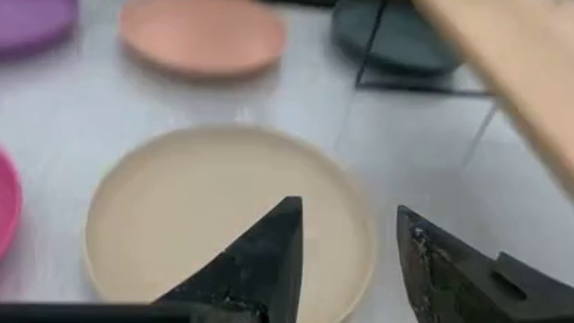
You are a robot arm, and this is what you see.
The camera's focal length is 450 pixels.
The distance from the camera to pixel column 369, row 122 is 0.46 metres.
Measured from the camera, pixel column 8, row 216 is 0.28 metres away.
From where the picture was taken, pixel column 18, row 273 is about 0.28 metres away.
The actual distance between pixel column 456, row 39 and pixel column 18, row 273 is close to 0.33 metres.
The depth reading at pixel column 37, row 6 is 0.48 metres.
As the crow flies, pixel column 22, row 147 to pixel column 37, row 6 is 0.22 metres.
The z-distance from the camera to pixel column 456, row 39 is 0.31 metres.
